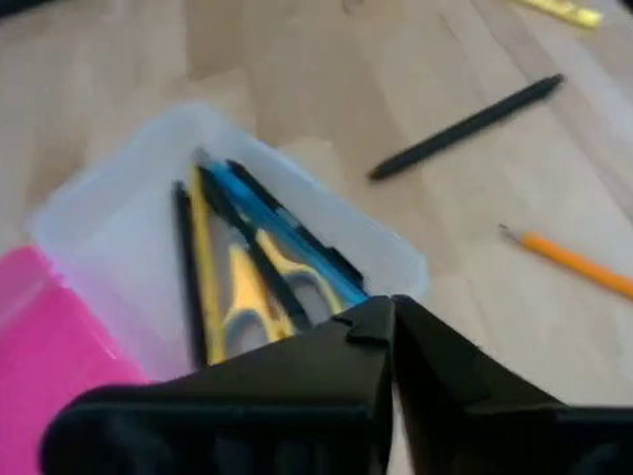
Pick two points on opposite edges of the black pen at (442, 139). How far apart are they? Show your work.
Real size ≈ 14.6 cm
Edges: (369, 177), (564, 77)
Size in the image = √((564 - 369)² + (177 - 77)²) = 219 px
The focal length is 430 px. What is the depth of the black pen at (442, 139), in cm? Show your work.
Depth = focal length · real size / size in the image = 430 · 14.6 / 219 = 28.7 cm
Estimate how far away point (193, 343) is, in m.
0.23
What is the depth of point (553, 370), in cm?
20.2
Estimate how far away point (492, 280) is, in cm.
22.7
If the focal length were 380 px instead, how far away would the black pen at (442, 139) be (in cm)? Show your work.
Depth = focal length · real size / size in the image = 380 · 14.6 / 219 = 25.3 cm
